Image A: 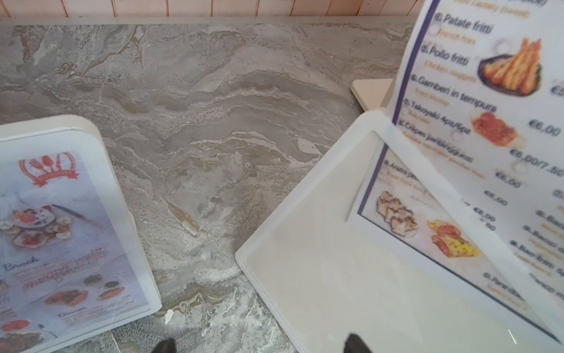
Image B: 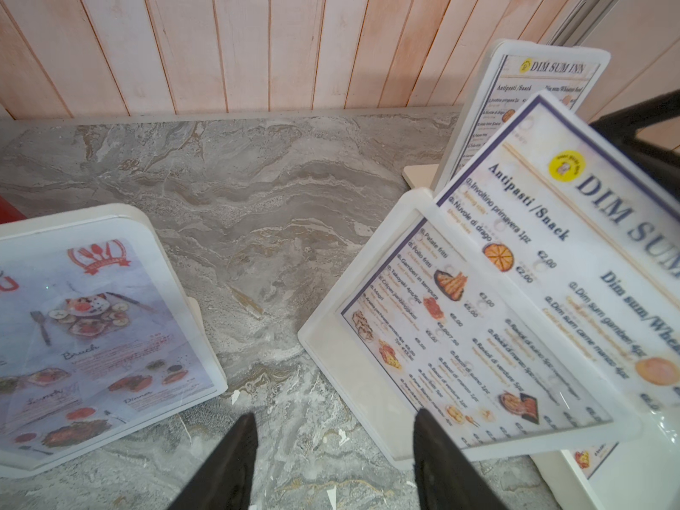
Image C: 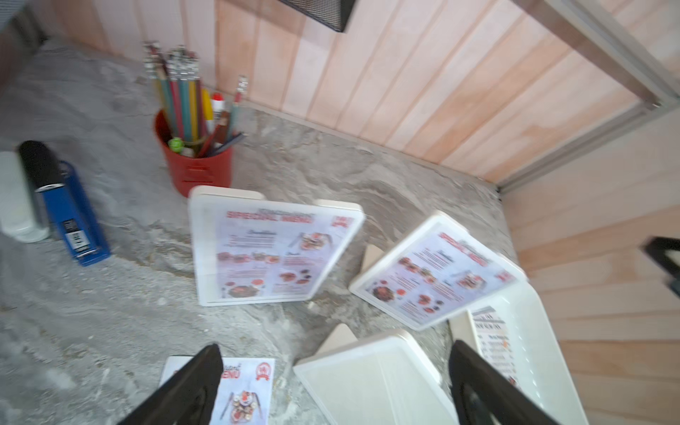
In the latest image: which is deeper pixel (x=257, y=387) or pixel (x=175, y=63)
Pixel (x=257, y=387).
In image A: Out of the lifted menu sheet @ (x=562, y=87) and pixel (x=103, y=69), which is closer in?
The lifted menu sheet @ (x=562, y=87).
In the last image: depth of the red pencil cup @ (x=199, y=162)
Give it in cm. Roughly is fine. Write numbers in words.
Thirty-one centimetres.
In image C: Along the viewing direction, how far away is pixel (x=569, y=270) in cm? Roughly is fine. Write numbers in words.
Sixty-two centimetres.
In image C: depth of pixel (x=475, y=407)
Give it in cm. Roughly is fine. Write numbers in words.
Eight centimetres.
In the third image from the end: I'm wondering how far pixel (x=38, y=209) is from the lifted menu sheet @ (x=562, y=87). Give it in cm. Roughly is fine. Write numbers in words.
Twenty-three centimetres.
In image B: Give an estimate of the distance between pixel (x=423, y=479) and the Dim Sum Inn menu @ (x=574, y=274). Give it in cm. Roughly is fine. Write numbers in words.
Twelve centimetres.
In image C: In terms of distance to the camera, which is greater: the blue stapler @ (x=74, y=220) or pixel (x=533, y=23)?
Pixel (x=533, y=23).
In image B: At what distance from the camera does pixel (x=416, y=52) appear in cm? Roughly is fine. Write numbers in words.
Forty-nine centimetres.
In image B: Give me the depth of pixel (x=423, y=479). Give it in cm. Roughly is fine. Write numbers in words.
Nine centimetres.
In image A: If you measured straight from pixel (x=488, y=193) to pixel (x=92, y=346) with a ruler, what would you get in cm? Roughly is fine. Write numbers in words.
Thirty-two centimetres.
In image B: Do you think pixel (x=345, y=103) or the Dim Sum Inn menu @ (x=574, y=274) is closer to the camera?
The Dim Sum Inn menu @ (x=574, y=274).
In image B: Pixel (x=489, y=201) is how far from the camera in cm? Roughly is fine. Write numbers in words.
Sixteen centimetres.
